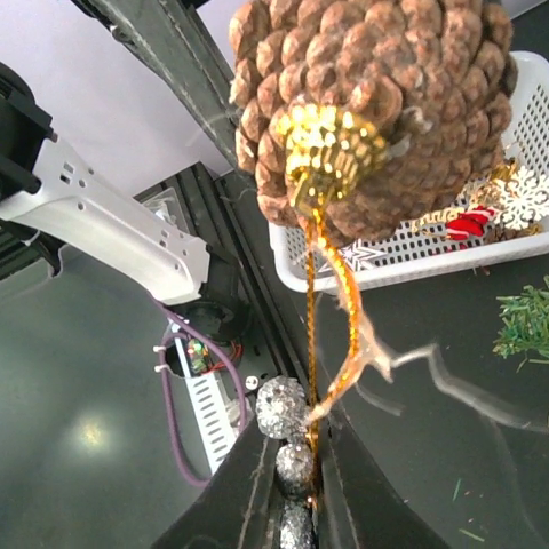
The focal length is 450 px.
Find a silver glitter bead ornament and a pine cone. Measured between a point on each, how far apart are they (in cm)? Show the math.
Silver glitter bead ornament: at (281, 408), depth ~ 7.2 cm
Pine cone: at (426, 68), depth ~ 5.5 cm
Offset across the image ~ 5.1 cm
Depth offset = 7.2 - 5.5 = 1.7 cm
Straight-line distance = sqrt(offset across the image**2 + depth offset**2) = sqrt(5.1**2 + 1.7**2) = 5.4 cm
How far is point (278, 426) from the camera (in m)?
0.072
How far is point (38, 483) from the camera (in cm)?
58.1
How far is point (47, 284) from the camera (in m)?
0.741
